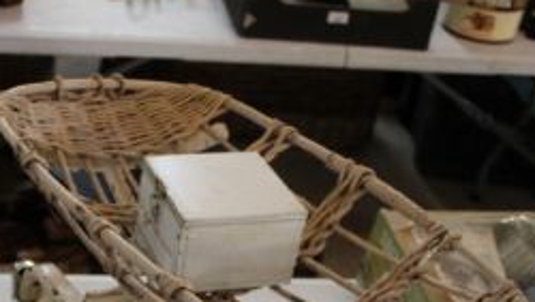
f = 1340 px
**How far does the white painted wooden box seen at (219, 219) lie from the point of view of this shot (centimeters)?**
Along the camera's viewing axis, the white painted wooden box seen at (219, 219) is 122.6 cm out.

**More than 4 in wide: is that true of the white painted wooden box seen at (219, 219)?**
Yes

